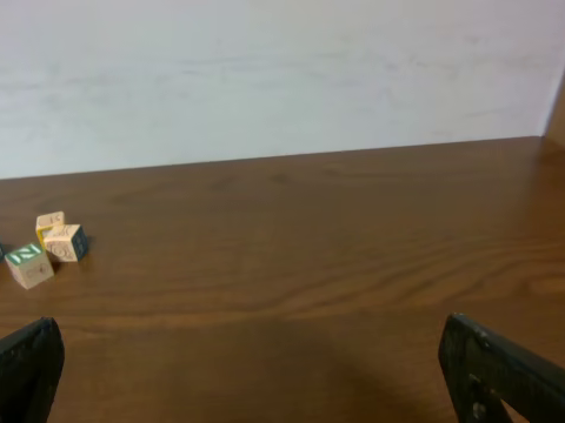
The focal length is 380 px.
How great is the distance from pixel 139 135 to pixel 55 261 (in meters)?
0.251

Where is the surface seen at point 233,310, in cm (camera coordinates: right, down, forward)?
(-4.3, 8.7, 33.2)

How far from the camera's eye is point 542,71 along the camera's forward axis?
24.70 inches

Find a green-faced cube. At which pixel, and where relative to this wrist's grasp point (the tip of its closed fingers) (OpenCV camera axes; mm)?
(27,264), offset (-235, 17, 248)

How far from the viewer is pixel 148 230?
438 millimetres

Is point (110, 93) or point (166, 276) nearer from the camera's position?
point (166, 276)

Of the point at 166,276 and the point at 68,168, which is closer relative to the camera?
the point at 166,276

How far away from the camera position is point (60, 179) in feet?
1.838

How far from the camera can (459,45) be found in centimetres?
58.3

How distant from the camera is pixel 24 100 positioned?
1.687ft

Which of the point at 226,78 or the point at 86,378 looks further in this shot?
the point at 226,78

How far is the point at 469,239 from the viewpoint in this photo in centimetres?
42.6

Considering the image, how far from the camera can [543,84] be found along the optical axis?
638 millimetres

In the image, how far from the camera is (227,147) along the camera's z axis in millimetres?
602

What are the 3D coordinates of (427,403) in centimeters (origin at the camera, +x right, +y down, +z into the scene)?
(9.5, 12.7, 26.3)

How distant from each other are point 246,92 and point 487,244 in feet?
1.211

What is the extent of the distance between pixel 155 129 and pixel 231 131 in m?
0.115

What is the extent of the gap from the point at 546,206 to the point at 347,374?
0.357m
